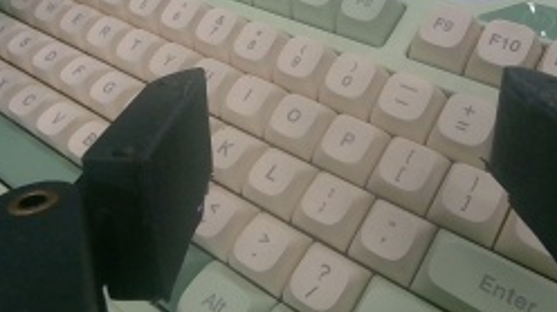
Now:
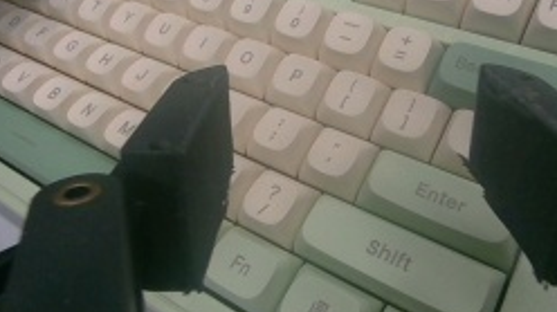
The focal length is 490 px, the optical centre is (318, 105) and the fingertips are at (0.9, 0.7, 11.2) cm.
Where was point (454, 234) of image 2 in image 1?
out of view
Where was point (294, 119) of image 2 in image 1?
[345, 189]
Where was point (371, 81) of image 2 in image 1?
[430, 153]
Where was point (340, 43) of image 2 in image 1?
[396, 108]
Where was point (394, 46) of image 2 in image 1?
[455, 115]
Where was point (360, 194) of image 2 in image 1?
[416, 280]
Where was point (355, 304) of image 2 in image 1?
out of view
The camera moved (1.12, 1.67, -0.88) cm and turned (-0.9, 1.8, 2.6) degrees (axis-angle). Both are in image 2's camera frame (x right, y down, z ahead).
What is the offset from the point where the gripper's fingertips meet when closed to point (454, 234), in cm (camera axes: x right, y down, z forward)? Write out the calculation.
In image 1: out of view, so can't triangulate
Depth by eye ≈ 11.8 cm
Right of the camera = (x - centre x) × depth / focal length = (454 - 318) × 11.8 / 490 = 3.3 cm
Down from the camera = (y - centre y) × depth / focal length = (234 - 105) × 11.8 / 490 = 3.1 cm
From the fingertips = (right, down, depth) - fingertips = (3.3, 3.1, 11.8) - (0.9, 0.7, 11.2) = (2.4, 2.4, 0.6) cm
Between the fingers? no
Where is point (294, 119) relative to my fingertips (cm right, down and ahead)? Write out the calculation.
In image 1: (345, 189)
Lens distortion: small
Without the rotation = (345, 189) rotated by (0.9, -1.8, -2.6) degrees = (333, 180)
Shift in y = 180 - 119 = 61 px
Pixels from centre = 180 - 105 = 75 px
Depth = (focal length × move down - pixels from centre × move ahead) / shift = (490 × 1.67 - 75 × (-0.88)) / 61 = (818.3 - (-66)) / 61 = 884.3 / 61 = 14.5 cm
Right of the camera = (x - centre x) × depth / focal length = (294 - 318) × 14.5 / 490 = -0.7 cm
Down from the camera = (y - centre y) × depth / focal length = (119 - 105) × 14.5 / 490 = 0.4 cm
From the fingertips = (right, down, depth) - fingertips = (-0.7, 0.4, 14.5) - (0.9, 0.7, 11.2) = (-1.6, -0.3, 3.3) cm
Between the fingers? no
